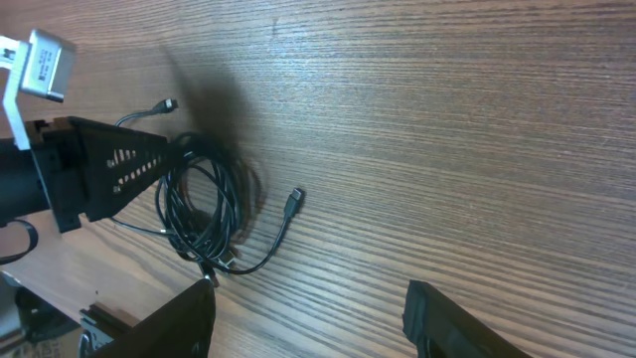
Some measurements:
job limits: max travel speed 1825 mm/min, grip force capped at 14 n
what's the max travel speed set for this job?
1825 mm/min

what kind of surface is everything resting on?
a brown wood-grain tabletop

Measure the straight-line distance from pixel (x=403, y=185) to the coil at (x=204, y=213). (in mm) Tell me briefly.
It's about 196mm.

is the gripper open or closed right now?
it looks open

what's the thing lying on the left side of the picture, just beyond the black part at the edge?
it's a coiled black cable with a connector on its loose end.

